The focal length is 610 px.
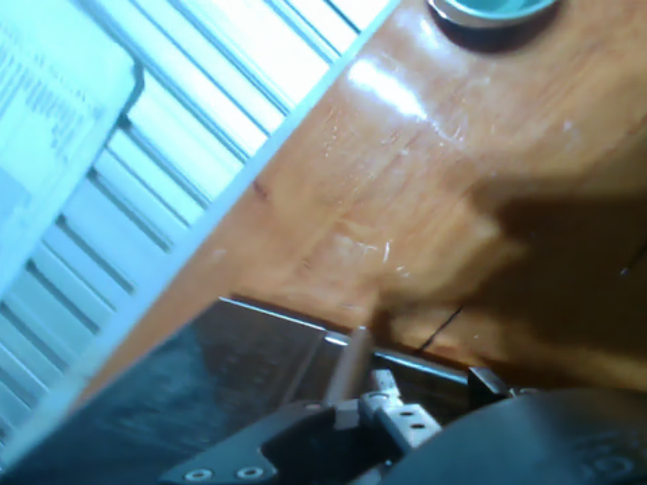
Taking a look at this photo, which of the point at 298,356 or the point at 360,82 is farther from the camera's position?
the point at 360,82

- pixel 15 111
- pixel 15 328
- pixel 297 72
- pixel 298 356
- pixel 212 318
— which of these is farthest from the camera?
pixel 15 328

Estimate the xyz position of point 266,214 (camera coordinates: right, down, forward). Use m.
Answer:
(-0.040, -0.020, 0.430)

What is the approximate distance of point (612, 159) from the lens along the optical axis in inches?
15.11

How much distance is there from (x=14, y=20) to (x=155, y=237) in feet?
0.59

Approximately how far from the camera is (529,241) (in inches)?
15.81

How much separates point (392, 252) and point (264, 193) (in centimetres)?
9.9

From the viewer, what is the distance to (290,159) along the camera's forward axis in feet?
1.38

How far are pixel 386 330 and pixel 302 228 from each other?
0.09 meters

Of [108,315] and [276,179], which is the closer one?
[276,179]

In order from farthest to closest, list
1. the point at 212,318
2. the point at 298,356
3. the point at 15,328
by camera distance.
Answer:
the point at 15,328 → the point at 212,318 → the point at 298,356

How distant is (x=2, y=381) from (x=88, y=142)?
0.693ft

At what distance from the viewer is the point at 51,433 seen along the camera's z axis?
232 millimetres

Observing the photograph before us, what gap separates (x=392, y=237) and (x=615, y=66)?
0.17m

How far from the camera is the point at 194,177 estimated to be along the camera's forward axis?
1.427 feet

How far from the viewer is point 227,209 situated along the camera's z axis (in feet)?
1.43

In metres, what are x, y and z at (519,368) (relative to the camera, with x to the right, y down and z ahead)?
(0.134, 0.086, 0.417)

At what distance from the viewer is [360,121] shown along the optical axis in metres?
0.41

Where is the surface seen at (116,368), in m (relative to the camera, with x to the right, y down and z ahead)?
(-0.160, 0.097, 0.472)

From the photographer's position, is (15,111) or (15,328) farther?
(15,328)

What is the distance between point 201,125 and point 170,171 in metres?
0.04

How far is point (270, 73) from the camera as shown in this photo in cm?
41.3

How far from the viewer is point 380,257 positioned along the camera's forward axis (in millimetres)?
421
